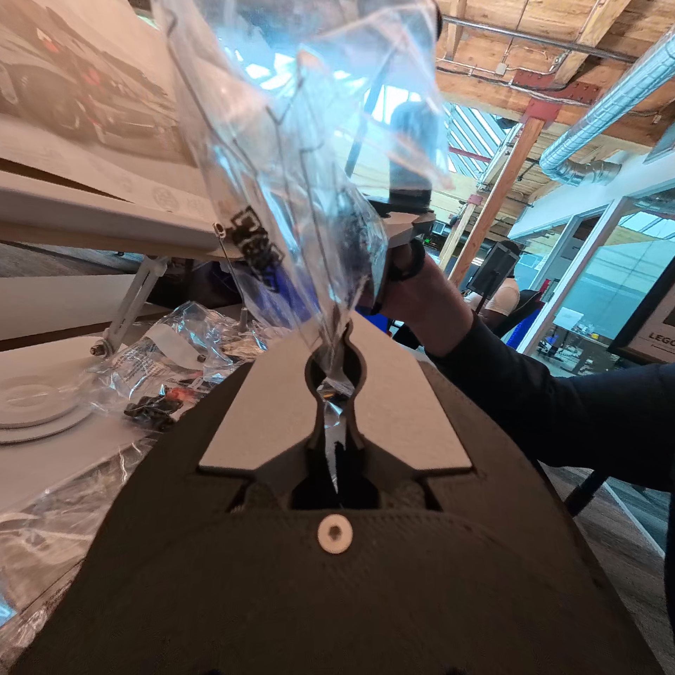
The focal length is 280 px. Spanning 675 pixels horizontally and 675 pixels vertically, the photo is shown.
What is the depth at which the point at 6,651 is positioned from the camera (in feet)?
0.390

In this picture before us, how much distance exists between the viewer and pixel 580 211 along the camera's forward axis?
12.875 feet

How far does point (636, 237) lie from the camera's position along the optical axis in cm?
368.4

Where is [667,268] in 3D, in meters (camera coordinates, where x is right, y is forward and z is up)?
(0.676, 0.580, 0.142)

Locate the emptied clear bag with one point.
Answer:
[292, 164]

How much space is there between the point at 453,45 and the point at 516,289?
10.530ft

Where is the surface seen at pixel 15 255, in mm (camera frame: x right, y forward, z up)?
(-2300, 2026, 590)

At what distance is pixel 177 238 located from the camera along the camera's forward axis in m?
0.212

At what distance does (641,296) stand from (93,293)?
525.5cm

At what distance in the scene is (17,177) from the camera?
132 millimetres

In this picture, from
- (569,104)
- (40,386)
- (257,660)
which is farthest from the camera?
(569,104)

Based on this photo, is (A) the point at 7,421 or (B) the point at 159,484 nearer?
(B) the point at 159,484

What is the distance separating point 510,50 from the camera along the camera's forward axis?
312.9 cm

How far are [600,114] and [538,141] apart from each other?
1724 millimetres

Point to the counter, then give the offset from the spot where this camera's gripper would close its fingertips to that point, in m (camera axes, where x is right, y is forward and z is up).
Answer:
[55, 457], offset (-0.196, 0.045, -0.099)

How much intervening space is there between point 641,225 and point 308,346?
5.434 meters

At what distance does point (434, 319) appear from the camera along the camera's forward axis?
0.323m

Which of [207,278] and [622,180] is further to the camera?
[622,180]

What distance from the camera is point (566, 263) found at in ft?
14.388
